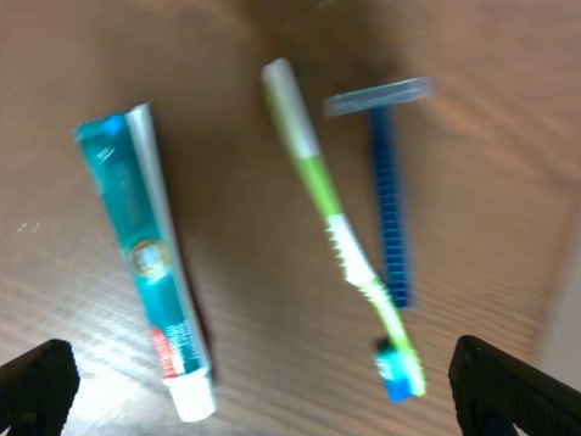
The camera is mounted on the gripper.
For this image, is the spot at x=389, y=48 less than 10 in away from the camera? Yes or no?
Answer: Yes
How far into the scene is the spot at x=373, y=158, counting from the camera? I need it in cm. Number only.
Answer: 21.0
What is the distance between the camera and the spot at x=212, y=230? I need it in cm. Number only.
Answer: 19.4
